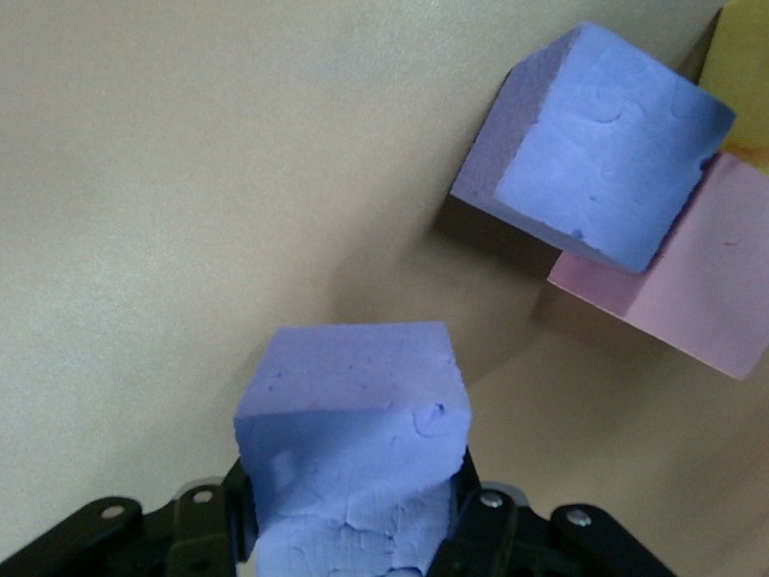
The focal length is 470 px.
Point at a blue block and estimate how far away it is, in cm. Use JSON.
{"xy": [596, 138], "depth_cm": 14.5}
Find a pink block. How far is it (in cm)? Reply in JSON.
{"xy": [701, 299], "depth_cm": 16.1}
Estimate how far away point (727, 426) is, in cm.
25.2
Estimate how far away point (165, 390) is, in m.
0.206
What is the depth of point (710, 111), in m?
0.147
